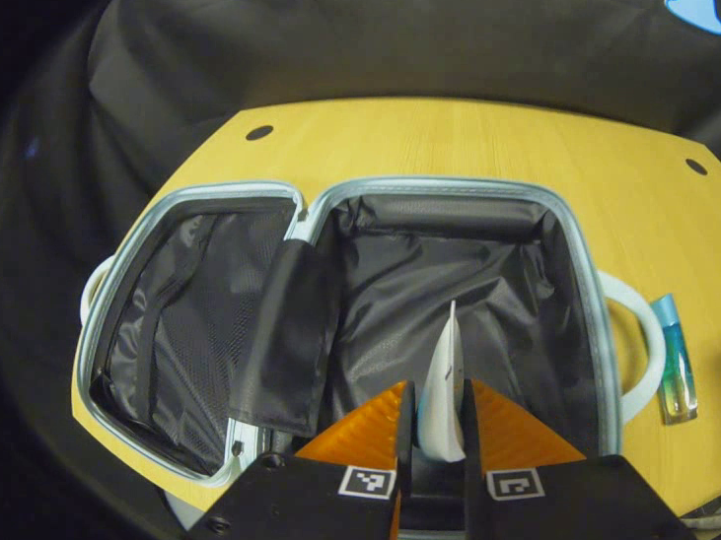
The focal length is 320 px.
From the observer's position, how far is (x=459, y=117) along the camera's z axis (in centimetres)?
45.9

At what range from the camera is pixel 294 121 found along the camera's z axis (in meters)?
0.530

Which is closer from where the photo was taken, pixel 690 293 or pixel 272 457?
pixel 272 457

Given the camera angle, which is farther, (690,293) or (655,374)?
(690,293)

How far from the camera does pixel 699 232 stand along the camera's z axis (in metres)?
0.242

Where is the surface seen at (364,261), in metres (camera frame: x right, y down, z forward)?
(0.004, -0.009, 0.302)

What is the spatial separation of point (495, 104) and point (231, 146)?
1.645 feet

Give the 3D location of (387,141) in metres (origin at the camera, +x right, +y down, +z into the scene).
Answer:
(0.032, -0.221, 0.443)

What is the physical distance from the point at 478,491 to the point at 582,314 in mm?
181

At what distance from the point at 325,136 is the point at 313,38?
0.727 ft

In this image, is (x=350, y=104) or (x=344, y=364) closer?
(x=344, y=364)

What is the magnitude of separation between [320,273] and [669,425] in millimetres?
355

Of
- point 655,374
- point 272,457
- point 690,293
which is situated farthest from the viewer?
point 690,293

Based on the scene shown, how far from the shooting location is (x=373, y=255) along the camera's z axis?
305mm

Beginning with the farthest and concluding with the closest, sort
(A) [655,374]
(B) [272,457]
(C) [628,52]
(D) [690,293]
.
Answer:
(C) [628,52] > (D) [690,293] > (A) [655,374] > (B) [272,457]

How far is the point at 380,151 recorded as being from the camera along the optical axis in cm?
43.0

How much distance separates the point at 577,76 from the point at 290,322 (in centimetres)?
61.5

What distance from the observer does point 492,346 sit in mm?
233

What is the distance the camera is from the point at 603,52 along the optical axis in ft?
0.966

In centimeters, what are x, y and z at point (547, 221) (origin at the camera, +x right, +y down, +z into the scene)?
(16.6, -5.0, 24.3)

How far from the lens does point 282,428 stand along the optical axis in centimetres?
17.2

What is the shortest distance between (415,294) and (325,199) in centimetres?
12.4

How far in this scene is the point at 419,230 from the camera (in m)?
0.295
